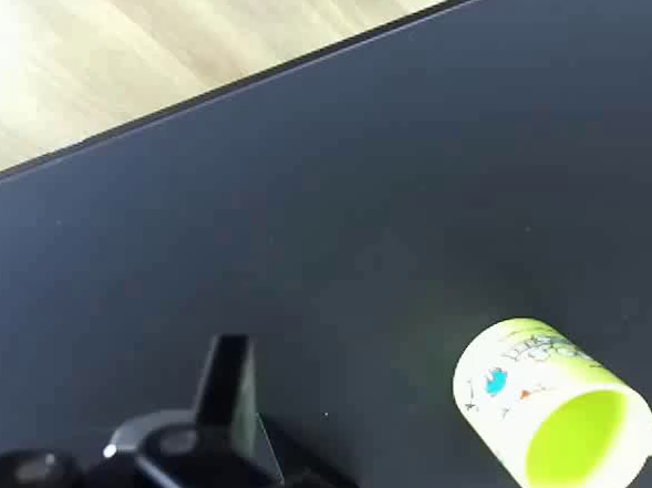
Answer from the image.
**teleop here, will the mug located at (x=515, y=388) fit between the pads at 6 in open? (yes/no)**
yes

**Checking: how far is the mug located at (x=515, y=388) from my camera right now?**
48.1 cm or so.

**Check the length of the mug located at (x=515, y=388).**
Somewhere around 12.7 cm.

